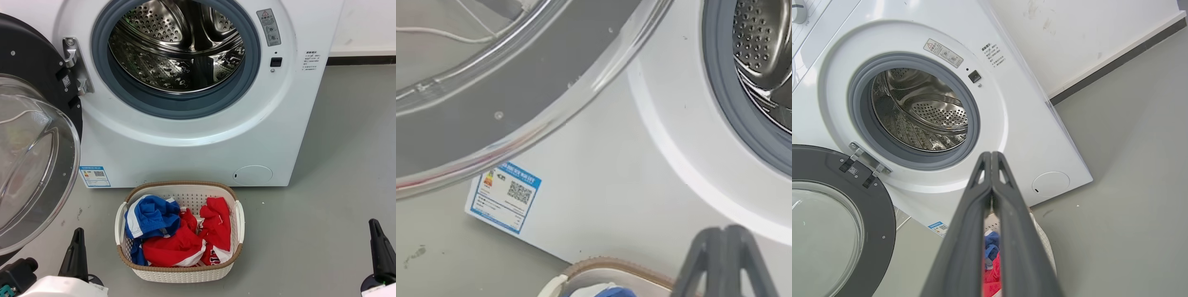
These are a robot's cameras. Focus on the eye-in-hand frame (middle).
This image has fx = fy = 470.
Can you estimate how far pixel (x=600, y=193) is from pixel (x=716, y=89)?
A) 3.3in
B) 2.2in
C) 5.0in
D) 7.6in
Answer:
D
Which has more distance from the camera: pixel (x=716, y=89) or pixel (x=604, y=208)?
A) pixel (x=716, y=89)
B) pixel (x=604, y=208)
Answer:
B
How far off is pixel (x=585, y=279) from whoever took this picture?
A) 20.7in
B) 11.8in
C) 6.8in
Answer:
A
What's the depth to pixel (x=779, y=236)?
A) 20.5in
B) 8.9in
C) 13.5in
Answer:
A
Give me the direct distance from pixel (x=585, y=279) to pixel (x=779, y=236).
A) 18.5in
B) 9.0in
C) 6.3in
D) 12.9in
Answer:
B
